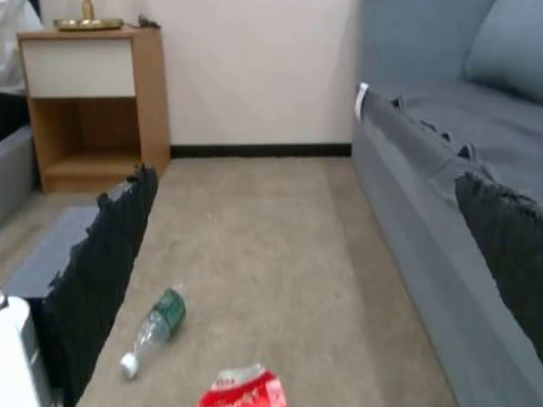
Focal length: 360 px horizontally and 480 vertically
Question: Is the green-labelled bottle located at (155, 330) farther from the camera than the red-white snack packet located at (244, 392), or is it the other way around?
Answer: the green-labelled bottle

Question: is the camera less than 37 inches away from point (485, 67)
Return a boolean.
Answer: false

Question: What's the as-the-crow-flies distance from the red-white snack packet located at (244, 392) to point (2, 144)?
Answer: ~41.2 inches

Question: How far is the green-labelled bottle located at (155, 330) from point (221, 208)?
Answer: ~21.4 inches

